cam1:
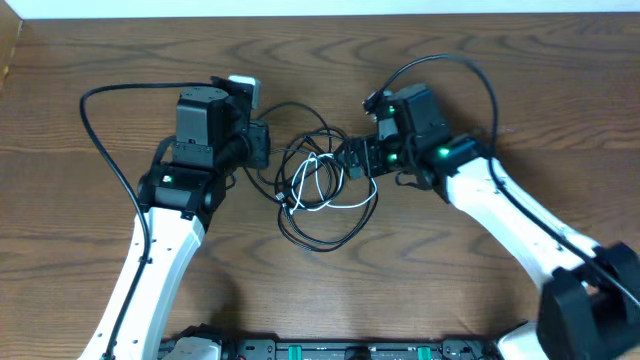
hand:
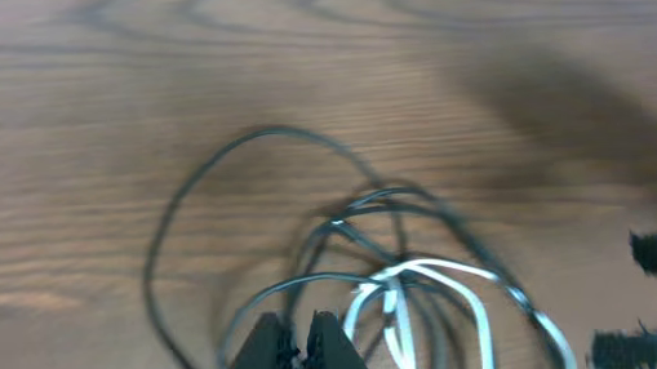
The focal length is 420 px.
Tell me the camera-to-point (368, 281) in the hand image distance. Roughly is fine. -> 31 cm.
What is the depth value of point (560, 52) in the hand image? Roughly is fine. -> 43 cm.
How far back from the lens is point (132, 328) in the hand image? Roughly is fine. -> 28 cm.
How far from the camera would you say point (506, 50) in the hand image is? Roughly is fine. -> 42 cm.
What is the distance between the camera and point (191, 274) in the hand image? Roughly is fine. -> 30 cm.
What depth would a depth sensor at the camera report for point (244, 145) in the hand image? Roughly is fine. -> 34 cm.
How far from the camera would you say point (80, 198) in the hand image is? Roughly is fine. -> 30 cm.
